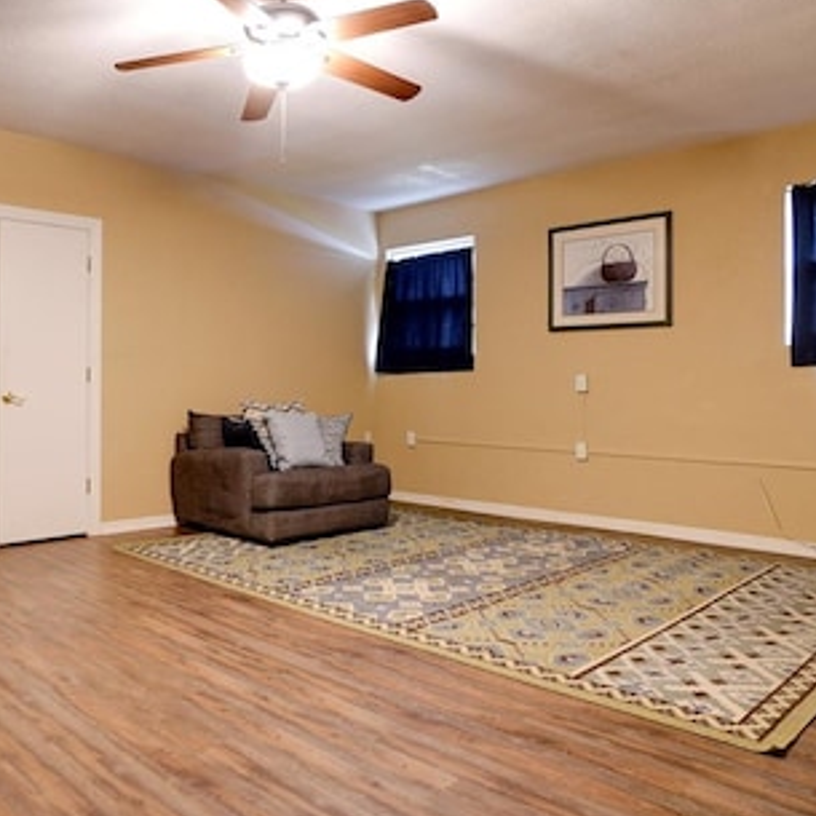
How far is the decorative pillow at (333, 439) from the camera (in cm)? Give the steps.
Edge pixels: (335, 414), (338, 465)
True size ≈ 35.6 cm
Size in the image = √((338 - 335)² + (465 - 414)²) = 51 px
Focal length ≈ 770 px
Distance from the camera = focal length × true size / size in the image = 770 × 35.6 / 51 = 537.5 cm
